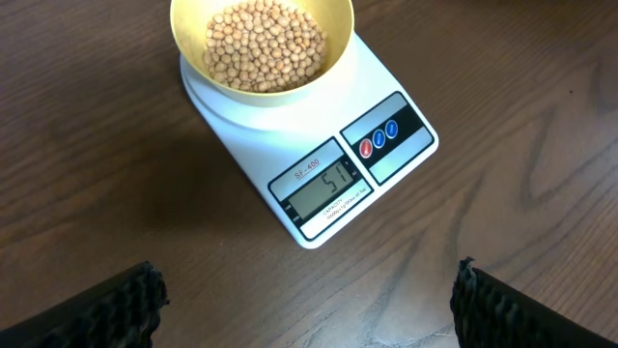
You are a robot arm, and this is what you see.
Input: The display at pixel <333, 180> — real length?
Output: 2.0 inches
